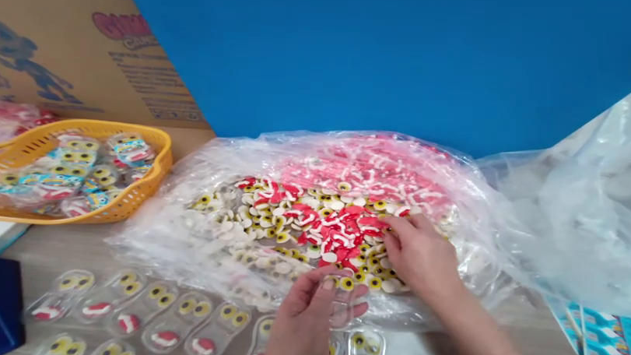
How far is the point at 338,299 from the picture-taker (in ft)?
0.92

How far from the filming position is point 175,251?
332 millimetres

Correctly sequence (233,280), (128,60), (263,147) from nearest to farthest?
(233,280)
(263,147)
(128,60)

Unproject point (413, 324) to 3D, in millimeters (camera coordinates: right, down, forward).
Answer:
(118, 234, 269)

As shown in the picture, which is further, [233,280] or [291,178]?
[291,178]

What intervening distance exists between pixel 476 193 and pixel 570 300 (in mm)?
249

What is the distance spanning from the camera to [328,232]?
1.227 ft

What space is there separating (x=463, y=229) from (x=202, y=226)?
38.3 cm

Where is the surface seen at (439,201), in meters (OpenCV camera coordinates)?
(0.184, 0.047, 0.341)

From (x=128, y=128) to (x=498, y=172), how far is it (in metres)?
0.64

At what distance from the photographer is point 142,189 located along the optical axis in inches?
15.53

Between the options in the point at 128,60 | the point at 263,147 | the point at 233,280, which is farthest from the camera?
the point at 128,60

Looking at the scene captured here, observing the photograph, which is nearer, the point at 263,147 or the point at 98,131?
the point at 263,147

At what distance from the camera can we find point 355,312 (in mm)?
272

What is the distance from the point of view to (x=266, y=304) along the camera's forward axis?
31.5 cm

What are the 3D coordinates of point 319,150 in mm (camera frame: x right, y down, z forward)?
(8, -60, 407)

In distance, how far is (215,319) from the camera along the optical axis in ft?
1.03

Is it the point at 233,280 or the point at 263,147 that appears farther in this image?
the point at 263,147

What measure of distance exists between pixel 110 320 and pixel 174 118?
0.48 m

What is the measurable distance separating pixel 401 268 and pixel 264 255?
192 millimetres

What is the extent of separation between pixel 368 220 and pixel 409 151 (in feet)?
0.52

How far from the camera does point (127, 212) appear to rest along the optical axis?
0.40 meters

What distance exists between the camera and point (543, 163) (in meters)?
0.41
